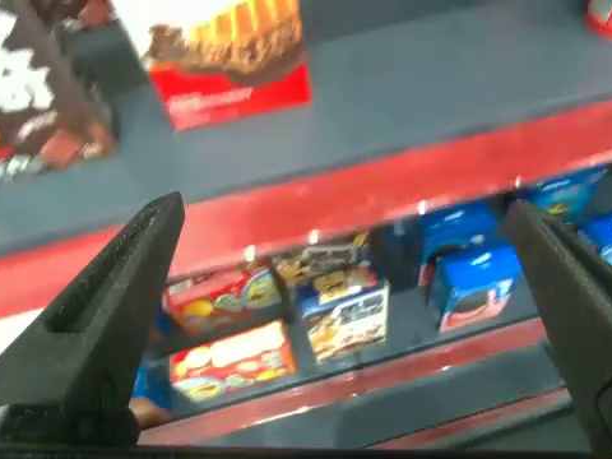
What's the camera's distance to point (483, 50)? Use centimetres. 31.0 cm
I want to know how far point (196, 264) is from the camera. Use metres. 0.274 m
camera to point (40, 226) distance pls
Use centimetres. 25.9 cm
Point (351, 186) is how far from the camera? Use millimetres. 264 mm
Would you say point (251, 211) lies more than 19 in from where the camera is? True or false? False
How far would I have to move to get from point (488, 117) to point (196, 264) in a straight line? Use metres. 0.210 m
